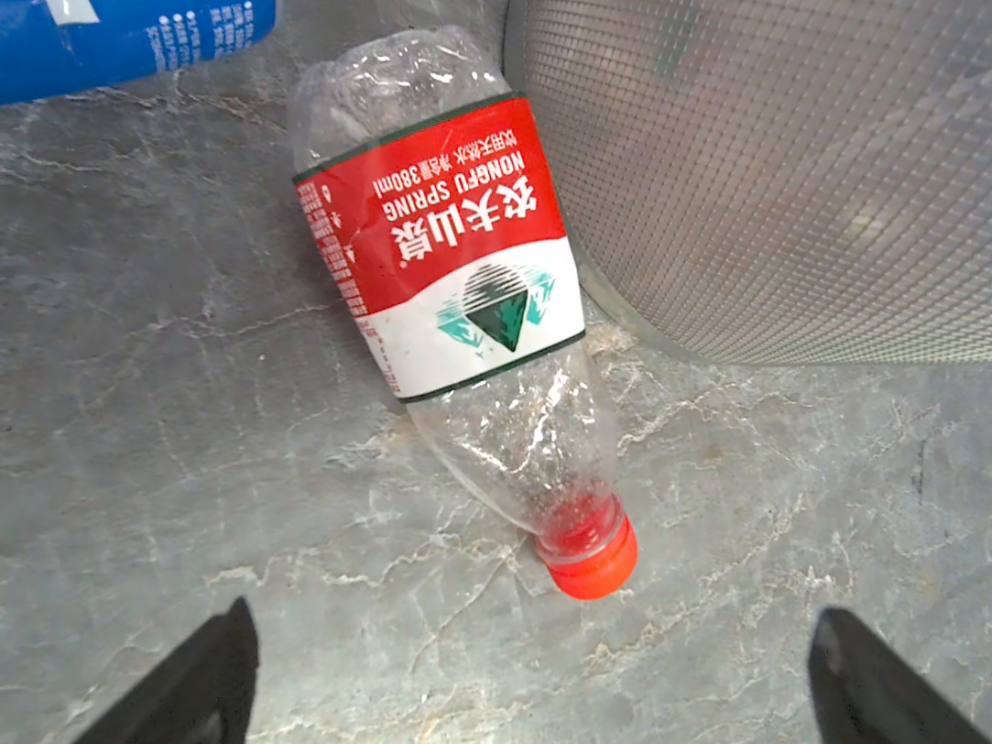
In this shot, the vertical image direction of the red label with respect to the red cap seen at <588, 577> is up.
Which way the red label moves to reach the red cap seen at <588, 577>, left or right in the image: right.
